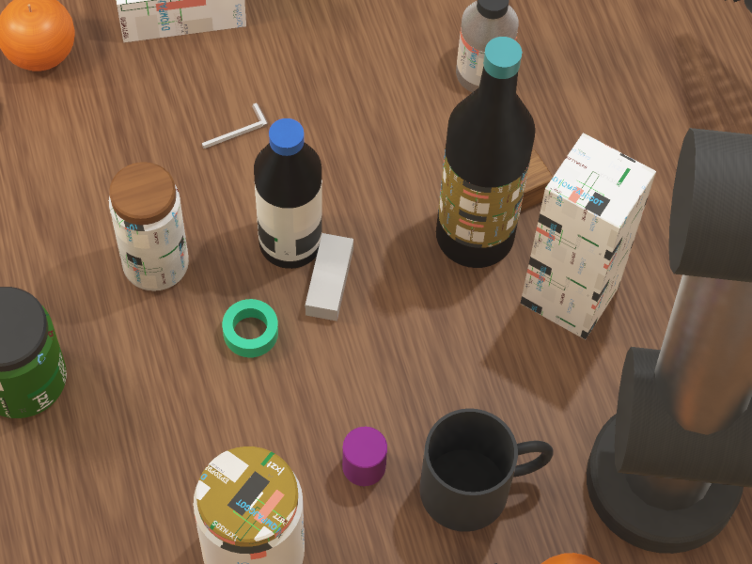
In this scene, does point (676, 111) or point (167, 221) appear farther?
point (676, 111)

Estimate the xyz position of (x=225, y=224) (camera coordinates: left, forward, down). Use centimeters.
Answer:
(14.5, 167.1, -5.5)

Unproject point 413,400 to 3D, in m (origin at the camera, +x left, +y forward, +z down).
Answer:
(-0.034, 1.591, 0.109)

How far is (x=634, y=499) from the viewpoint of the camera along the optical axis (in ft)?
4.969

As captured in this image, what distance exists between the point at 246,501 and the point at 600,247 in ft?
1.206

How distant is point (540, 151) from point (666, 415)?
16.45 inches

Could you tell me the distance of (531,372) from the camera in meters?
1.607

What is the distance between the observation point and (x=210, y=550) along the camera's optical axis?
1.420 metres

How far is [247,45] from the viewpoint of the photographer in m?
1.768

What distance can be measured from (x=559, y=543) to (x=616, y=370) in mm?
178

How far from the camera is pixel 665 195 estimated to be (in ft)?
5.571

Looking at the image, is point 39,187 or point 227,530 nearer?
point 227,530

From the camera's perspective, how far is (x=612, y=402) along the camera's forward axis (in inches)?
62.79

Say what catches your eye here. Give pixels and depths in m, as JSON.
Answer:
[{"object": "block", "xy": [329, 276], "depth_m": 1.623}]

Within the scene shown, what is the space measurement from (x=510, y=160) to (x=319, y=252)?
0.235m

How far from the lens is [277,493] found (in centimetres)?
139.2

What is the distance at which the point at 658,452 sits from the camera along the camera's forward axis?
1386mm

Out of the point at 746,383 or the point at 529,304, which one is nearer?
the point at 746,383
